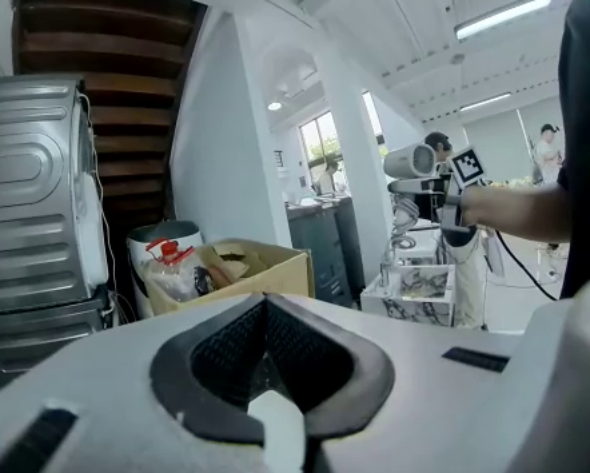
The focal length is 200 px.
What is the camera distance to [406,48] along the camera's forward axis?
1732 mm

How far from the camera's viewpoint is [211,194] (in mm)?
1332

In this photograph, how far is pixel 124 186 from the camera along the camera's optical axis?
1560 mm

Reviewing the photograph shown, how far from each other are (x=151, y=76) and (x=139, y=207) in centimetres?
141.8

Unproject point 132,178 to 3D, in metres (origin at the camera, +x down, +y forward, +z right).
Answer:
(-0.530, 1.573, -1.632)

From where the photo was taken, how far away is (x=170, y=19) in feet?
2.140

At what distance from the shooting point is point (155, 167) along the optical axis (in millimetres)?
1613

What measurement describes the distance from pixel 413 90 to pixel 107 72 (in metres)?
4.437

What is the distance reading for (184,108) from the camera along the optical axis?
1.359 meters

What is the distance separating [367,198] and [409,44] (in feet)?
7.116

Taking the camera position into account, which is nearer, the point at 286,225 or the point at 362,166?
the point at 286,225

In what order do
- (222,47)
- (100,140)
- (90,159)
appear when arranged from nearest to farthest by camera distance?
(90,159)
(222,47)
(100,140)

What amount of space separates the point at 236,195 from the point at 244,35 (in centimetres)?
103.4

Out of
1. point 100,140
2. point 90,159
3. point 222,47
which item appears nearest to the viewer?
point 90,159

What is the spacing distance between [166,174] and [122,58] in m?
1.216

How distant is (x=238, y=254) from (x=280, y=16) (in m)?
1.616

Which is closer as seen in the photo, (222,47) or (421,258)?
(222,47)

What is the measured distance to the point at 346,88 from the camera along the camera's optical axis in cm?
131.6

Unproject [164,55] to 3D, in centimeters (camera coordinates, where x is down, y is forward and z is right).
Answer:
(-123.8, 85.5, -88.3)

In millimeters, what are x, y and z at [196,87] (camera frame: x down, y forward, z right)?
(-1147, 1167, -746)

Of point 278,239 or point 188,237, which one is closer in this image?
point 278,239

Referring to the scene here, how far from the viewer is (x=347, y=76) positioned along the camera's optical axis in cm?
127.7

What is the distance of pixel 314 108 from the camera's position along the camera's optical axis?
12.222ft
